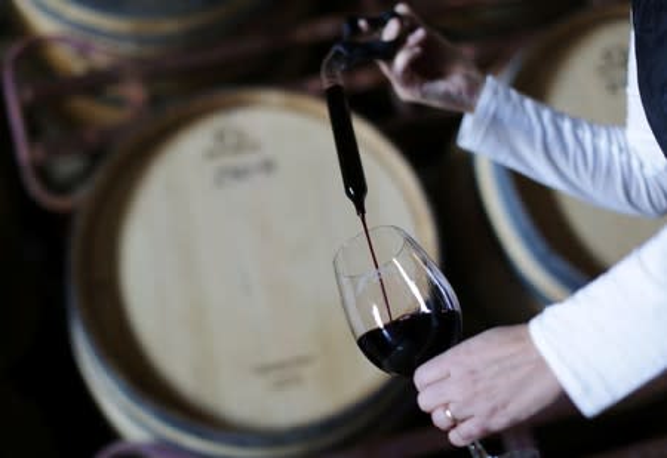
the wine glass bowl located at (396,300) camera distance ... 87.5 cm
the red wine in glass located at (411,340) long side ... 7.5 cm
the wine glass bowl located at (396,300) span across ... 8.0 cm
